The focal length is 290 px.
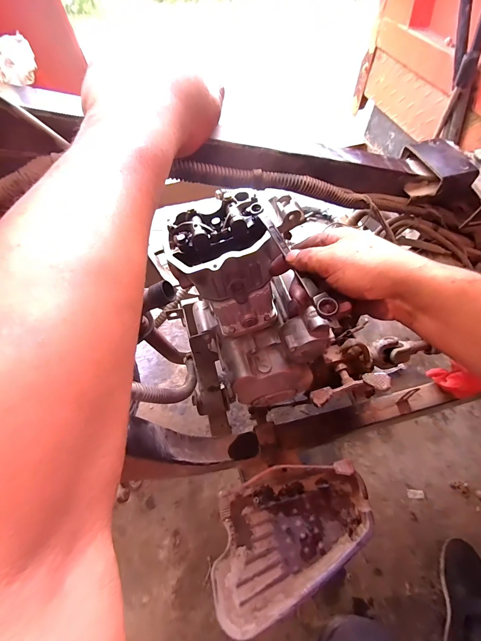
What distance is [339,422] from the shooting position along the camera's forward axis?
63.0cm

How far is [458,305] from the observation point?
0.229 meters

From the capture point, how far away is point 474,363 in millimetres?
242

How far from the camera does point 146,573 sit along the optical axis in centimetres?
73.2

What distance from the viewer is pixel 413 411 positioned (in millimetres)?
641

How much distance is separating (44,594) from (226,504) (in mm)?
447

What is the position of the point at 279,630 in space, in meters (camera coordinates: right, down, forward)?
(0.092, 0.728, 0.690)

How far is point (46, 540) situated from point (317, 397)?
0.448 meters

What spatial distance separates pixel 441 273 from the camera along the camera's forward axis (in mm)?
231

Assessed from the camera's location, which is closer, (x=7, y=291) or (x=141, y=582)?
(x=7, y=291)

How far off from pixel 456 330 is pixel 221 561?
1.691ft

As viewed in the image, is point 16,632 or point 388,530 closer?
point 16,632

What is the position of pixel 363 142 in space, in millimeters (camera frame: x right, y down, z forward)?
(423, -612, 1008)

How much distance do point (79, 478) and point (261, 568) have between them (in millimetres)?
529

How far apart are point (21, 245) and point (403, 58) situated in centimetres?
100.0

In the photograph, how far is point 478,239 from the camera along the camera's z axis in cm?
45.6

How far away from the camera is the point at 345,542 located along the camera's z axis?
1.689 feet

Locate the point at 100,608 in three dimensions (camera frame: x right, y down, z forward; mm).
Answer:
(-45, 93, 95)

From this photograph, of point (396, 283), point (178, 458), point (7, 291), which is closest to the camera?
point (7, 291)

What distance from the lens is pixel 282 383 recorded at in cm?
49.3

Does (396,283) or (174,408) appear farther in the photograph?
(174,408)

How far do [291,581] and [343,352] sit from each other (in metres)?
0.387

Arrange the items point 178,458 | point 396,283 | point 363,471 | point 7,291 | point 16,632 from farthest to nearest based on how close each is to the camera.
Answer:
1. point 363,471
2. point 178,458
3. point 396,283
4. point 7,291
5. point 16,632
